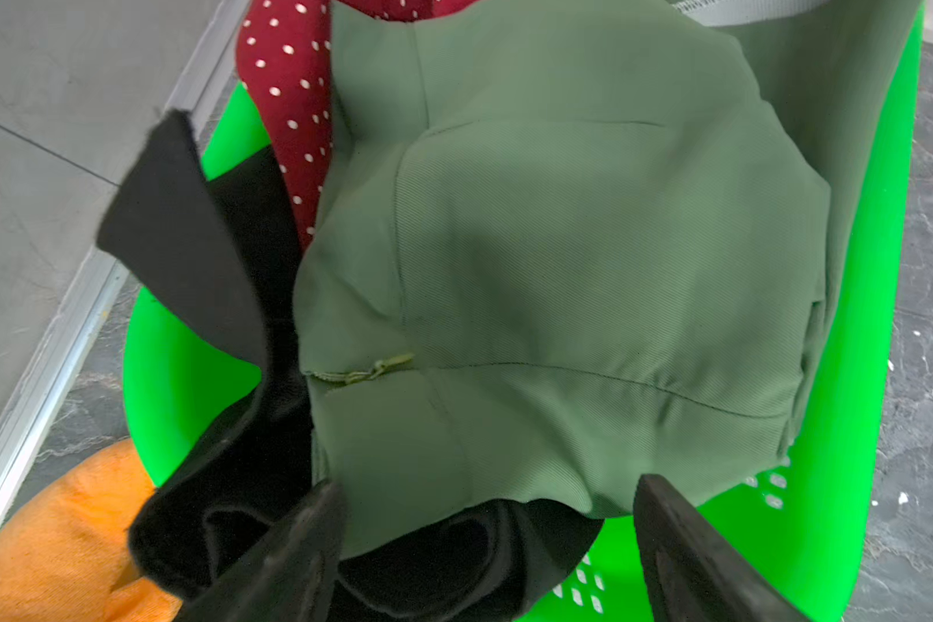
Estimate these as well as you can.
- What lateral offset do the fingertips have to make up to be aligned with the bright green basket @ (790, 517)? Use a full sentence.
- I need to move sideways to line up with the bright green basket, and the move is 10.3 cm to the right.
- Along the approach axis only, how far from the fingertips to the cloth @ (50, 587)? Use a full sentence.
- Looking down the gripper's axis, the fingertips are behind the cloth @ (50, 587) by 3.2 cm.
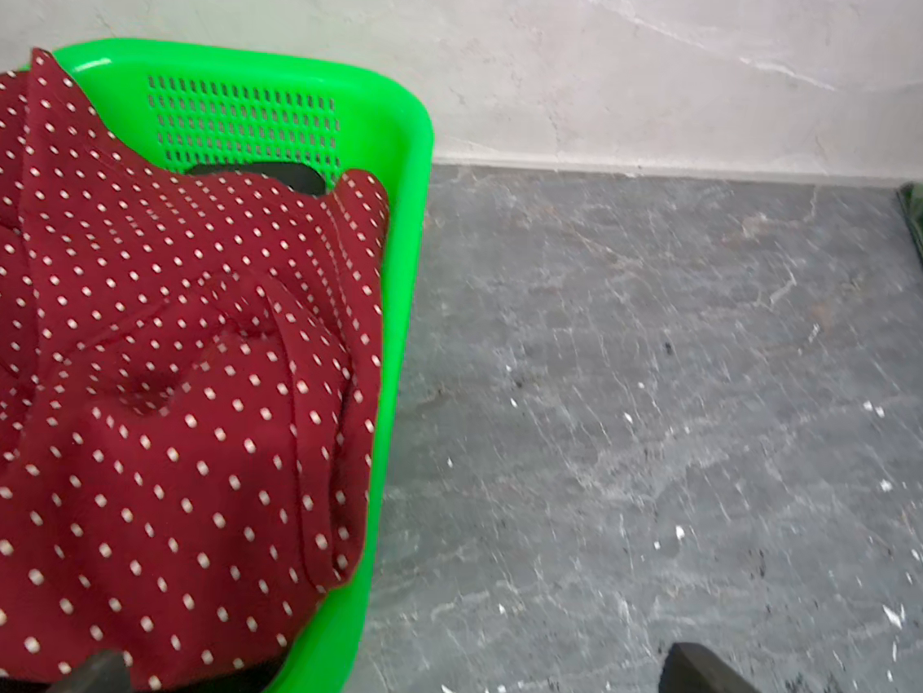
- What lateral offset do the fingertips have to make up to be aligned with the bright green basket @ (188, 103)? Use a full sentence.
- I need to move sideways to line up with the bright green basket, and the move is 14.5 cm to the left.
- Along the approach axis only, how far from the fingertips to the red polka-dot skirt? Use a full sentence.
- Looking down the gripper's axis, the fingertips are behind the red polka-dot skirt by 19.8 cm.
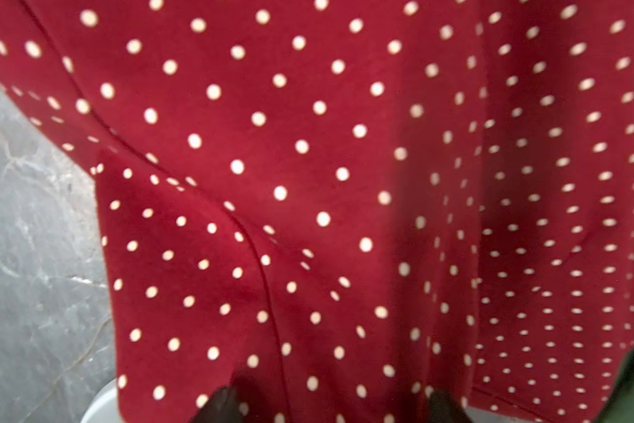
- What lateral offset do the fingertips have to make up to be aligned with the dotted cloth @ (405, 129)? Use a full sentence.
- I need to move sideways to line up with the dotted cloth, and the move is 1.8 cm to the right.
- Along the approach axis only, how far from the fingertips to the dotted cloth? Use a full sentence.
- Looking down the gripper's axis, the fingertips are behind the dotted cloth by 2.7 cm.
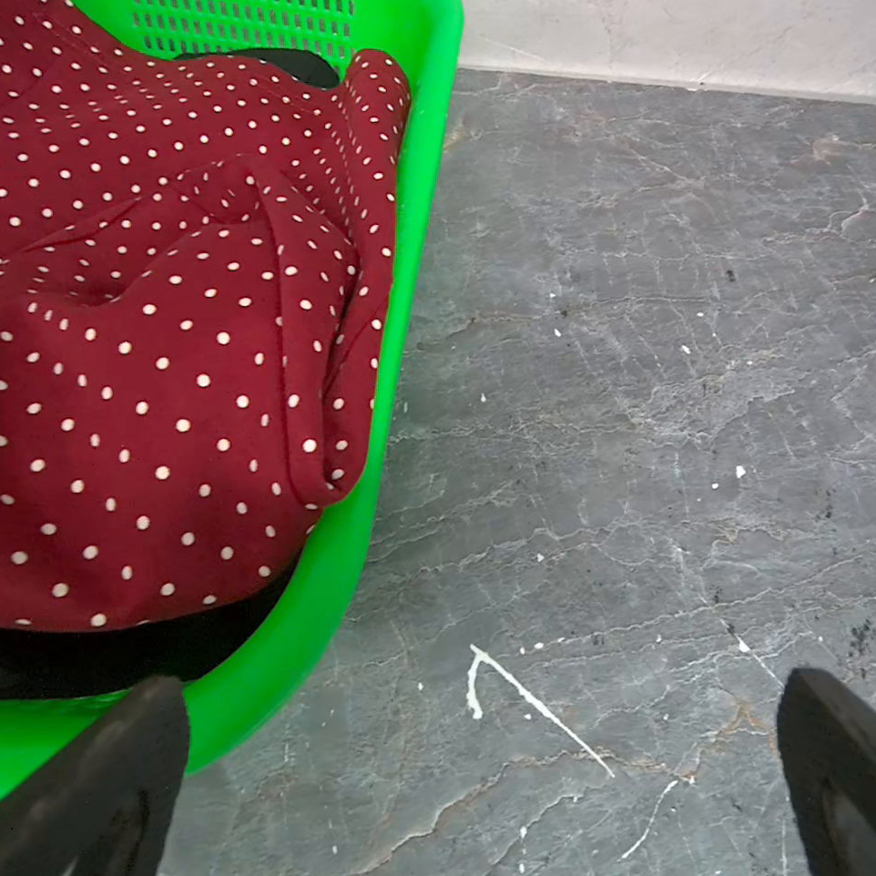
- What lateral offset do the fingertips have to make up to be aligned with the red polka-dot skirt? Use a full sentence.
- I need to move sideways to line up with the red polka-dot skirt, and the move is 17.9 cm to the left.
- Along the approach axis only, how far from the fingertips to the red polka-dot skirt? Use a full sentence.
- Looking down the gripper's axis, the fingertips are behind the red polka-dot skirt by 15.8 cm.
